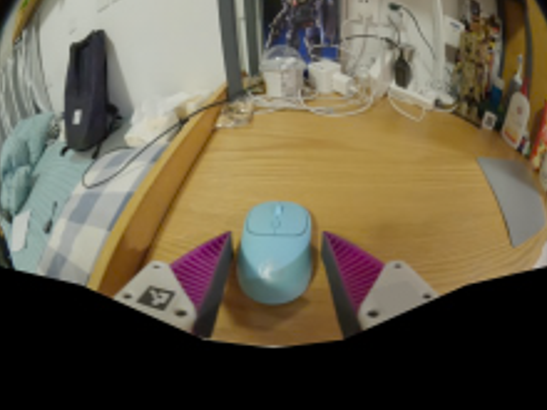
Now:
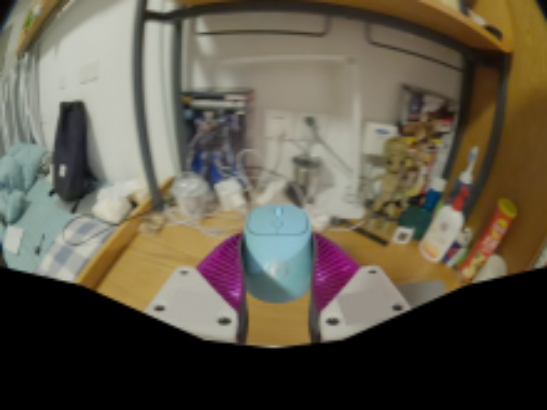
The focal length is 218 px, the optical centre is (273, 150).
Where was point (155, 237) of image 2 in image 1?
[245, 128]
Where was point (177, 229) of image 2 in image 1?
[274, 115]
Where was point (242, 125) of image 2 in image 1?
[335, 0]
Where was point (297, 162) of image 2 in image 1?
[391, 43]
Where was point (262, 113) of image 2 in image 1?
out of view
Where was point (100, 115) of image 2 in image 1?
[128, 34]
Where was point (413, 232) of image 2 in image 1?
[496, 118]
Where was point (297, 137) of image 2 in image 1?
[382, 23]
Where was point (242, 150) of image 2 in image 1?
[336, 26]
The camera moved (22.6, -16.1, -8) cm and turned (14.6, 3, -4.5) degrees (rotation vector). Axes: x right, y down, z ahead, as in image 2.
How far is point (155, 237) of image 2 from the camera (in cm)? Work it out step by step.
Same point in image 1: (245, 128)
Lens distortion: too large to triangulate
Depth by eye ≈ 45.1 cm
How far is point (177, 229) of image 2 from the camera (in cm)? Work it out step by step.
Same point in image 1: (274, 115)
Lens distortion: too large to triangulate
Depth by eye ≈ 48.7 cm
